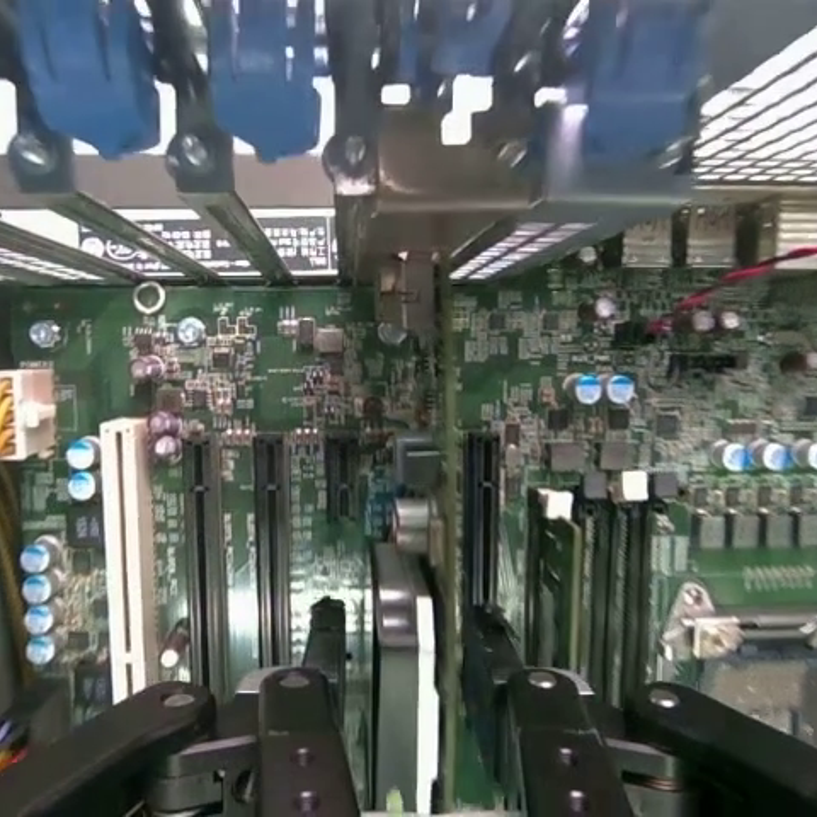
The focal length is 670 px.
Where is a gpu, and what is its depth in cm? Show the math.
Position in the image: (405, 656)
Edges: (377, 677), (435, 677)
Apparent size = 435 − 377 = 58 px
Real size ≈ 1.1 cm
Distance from the camera = focal length × real size ÷ apparent size = 670 × 1.1 ÷ 58 = 12.7 cm
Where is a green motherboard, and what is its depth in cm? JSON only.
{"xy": [271, 390], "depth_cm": 19.6}
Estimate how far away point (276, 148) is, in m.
0.080
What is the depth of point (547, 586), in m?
0.192
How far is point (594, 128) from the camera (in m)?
0.079
